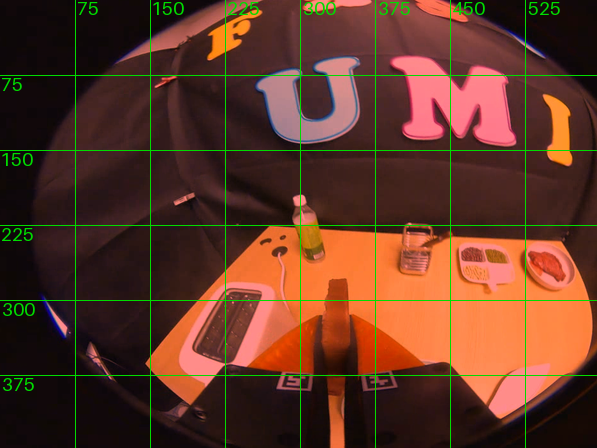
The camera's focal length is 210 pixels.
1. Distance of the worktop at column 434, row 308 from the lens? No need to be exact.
about 34 cm
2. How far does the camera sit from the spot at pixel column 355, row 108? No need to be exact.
about 50 cm
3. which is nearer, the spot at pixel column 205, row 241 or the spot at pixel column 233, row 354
the spot at pixel column 233, row 354
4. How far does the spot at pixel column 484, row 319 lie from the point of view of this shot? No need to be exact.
about 26 cm
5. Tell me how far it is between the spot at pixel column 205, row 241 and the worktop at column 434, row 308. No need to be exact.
about 97 cm
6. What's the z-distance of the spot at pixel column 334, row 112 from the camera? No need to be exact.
about 53 cm
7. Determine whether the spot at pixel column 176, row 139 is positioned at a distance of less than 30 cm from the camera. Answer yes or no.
no
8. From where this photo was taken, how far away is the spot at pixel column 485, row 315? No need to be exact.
about 26 cm
